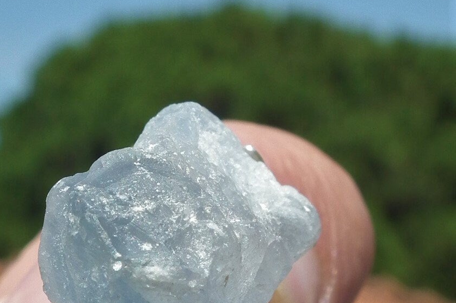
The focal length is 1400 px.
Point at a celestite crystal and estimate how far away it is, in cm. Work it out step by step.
Position in the image: (175, 236)
Edges: (39, 255), (317, 215)
Apparent span = sqrt((317 - 39)^2 + (255 - 215)^2) = 281 px
Real span: about 2.2 cm
Distance from the camera = focal length * real span / apparent span = 1400 * 2.2 / 281 = 11.0 cm
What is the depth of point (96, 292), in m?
0.109
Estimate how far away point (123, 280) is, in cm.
10.8
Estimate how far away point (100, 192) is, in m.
0.109
